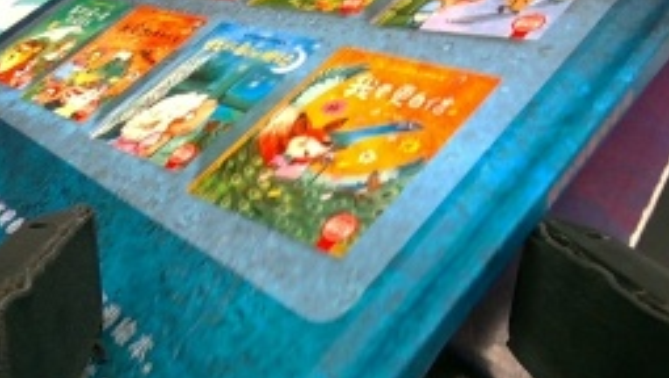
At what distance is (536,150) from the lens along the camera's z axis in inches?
3.70

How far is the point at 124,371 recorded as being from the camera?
0.080 m

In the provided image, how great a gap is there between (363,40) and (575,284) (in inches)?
3.24

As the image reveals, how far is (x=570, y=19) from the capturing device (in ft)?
0.394

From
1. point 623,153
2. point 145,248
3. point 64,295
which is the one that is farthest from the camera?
point 623,153

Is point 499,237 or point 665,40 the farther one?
point 665,40

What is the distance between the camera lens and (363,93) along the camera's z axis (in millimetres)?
121

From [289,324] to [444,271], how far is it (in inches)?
0.90

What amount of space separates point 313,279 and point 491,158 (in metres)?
0.035

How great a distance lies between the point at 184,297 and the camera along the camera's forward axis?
3.43 inches

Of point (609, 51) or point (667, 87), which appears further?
point (667, 87)

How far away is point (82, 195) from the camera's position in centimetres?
12.1

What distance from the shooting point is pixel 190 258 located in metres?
0.093

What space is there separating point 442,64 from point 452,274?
0.054 metres

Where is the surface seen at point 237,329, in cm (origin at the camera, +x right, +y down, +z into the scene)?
(-1.4, 2.0, 8.1)

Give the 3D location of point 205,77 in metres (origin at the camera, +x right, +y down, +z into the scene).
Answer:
(-0.035, -0.030, 0.155)

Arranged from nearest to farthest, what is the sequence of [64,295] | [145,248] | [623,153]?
[64,295] < [145,248] < [623,153]

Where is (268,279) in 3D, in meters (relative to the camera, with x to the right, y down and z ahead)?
(-0.010, 0.014, 0.086)

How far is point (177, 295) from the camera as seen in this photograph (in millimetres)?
88

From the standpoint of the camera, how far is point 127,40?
0.184 m

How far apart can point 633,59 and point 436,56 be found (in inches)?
1.40

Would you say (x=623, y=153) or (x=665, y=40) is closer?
(x=665, y=40)

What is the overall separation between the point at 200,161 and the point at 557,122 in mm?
66
